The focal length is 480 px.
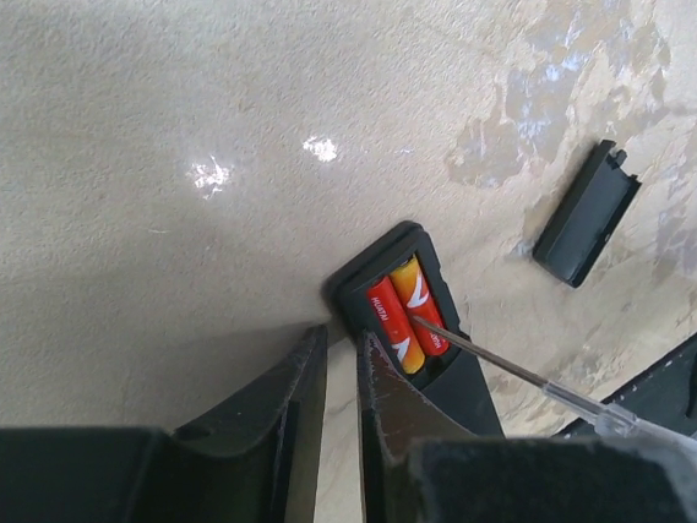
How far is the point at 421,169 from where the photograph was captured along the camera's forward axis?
148 millimetres

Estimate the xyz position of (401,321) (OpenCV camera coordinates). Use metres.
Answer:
(0.017, 0.019, 0.154)

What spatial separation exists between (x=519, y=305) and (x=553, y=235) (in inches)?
1.35

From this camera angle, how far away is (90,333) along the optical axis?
0.114 metres

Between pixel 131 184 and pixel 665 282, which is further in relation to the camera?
pixel 665 282

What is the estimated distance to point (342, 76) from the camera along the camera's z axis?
12.3cm

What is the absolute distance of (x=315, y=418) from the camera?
118 mm

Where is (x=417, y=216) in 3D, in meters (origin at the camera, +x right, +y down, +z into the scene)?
(0.022, -0.015, 0.154)

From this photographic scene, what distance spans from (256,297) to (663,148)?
20.7 centimetres

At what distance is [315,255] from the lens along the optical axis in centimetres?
13.9

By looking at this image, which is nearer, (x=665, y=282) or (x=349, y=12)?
(x=349, y=12)

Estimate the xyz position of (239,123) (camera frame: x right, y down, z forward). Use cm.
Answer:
(-2.6, -3.3, 11.4)

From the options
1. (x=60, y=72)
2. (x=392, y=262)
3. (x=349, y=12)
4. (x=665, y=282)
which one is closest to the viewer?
(x=60, y=72)

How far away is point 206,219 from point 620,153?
172 mm

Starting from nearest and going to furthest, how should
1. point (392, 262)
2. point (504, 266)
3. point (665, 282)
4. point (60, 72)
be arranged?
point (60, 72)
point (392, 262)
point (504, 266)
point (665, 282)

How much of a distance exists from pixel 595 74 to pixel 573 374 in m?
0.163

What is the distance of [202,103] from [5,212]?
4.5cm

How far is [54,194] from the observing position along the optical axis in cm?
10.0

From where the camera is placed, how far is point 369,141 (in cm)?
13.5

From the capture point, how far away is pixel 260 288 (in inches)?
5.27

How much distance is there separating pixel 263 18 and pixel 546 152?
118mm

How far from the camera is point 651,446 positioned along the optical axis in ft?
0.109
